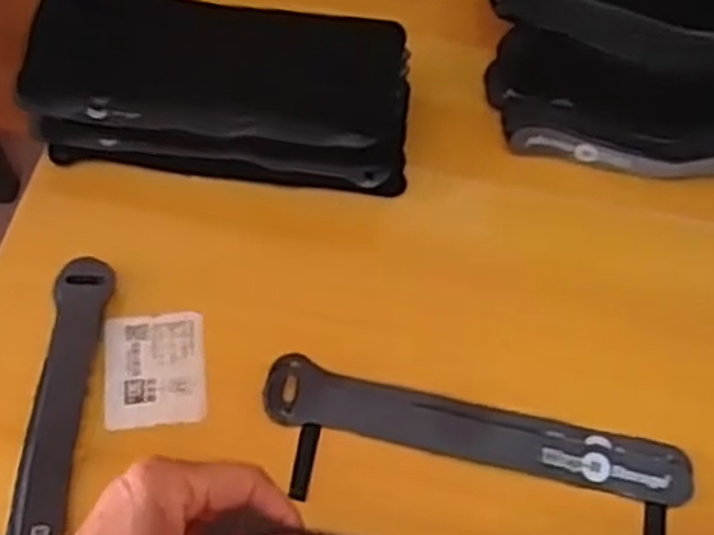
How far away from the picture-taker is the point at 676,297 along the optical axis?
533 millimetres

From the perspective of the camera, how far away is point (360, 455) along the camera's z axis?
436 mm

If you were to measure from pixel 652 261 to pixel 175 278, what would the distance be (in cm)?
27.2

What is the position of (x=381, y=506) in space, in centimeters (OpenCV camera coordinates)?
(1.1, 11.1, 42.9)

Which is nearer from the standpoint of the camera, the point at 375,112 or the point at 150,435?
the point at 150,435

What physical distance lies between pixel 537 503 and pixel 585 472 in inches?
1.06

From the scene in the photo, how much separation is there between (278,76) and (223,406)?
0.186 meters

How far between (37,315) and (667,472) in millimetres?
309

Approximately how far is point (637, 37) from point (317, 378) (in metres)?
0.248

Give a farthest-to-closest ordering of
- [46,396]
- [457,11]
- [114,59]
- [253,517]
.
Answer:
[457,11] > [114,59] > [46,396] > [253,517]

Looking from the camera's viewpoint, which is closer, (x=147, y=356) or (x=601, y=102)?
(x=147, y=356)

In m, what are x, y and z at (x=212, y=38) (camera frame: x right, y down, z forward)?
(-0.080, -0.127, 0.500)

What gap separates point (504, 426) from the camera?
0.439 metres

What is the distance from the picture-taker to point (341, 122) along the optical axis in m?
0.501

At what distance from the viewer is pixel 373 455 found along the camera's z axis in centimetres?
43.7

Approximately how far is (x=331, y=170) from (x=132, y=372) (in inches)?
5.92

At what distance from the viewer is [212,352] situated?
17.76 inches

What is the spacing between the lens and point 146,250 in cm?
48.2

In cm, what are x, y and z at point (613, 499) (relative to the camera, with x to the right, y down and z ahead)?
(11.7, 10.6, 42.8)

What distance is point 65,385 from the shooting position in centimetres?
42.9

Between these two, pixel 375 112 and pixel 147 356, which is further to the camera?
pixel 375 112

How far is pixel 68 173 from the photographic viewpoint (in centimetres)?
49.4

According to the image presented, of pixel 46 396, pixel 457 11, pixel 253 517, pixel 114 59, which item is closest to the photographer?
pixel 253 517
